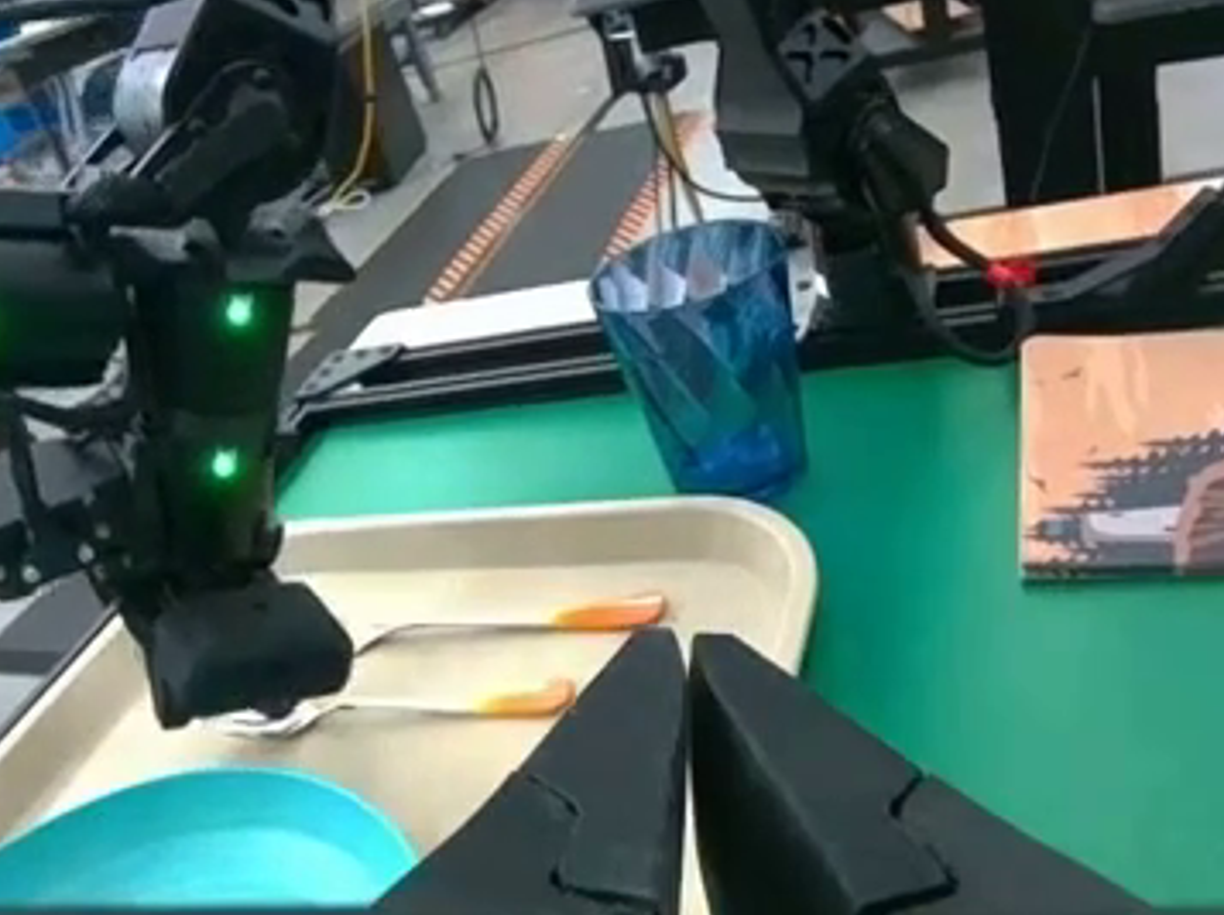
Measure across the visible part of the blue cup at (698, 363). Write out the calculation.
Physical size ≈ 7.6 cm
Edges: (621, 370), (792, 355)
Apparent size = sqrt((792 - 621)^2 + (370 - 355)^2) = 172 px
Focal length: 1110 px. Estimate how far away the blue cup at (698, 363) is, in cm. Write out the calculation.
Distance = focal length * physical size / apparent size = 1110 * 7.6 / 172 = 49.0 cm
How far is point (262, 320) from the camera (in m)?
0.39
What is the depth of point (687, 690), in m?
0.09
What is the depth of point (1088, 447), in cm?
46.5
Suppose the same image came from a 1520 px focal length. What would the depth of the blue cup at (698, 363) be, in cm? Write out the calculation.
Distance = focal length * physical size / apparent size = 1520 * 7.6 / 172 = 67.2 cm
